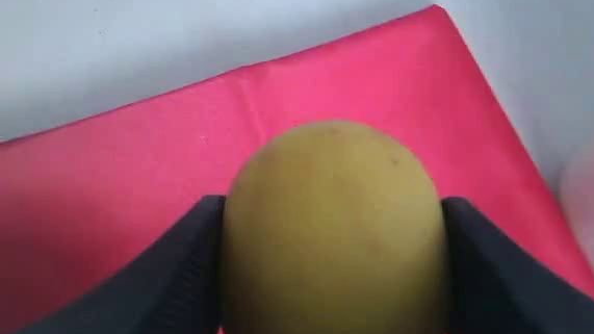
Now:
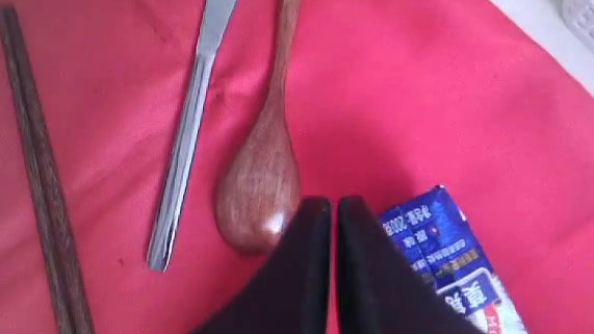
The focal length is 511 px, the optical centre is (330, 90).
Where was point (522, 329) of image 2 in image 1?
out of view
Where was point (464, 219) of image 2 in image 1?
out of view
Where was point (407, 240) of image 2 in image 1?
out of view
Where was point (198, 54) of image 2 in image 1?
out of view
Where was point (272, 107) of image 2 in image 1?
out of view
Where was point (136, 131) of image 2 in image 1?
out of view
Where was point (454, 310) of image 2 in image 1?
on the gripper
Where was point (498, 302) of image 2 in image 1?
out of view
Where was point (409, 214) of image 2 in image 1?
out of view
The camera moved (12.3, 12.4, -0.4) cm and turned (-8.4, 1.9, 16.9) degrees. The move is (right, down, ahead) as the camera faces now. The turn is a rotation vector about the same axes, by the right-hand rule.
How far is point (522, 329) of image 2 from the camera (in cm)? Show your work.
In image 1: out of view, so can't triangulate
Depth ≈ 18.7 cm
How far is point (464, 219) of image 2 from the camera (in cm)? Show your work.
In image 1: out of view, so can't triangulate
Depth ≈ 19.9 cm
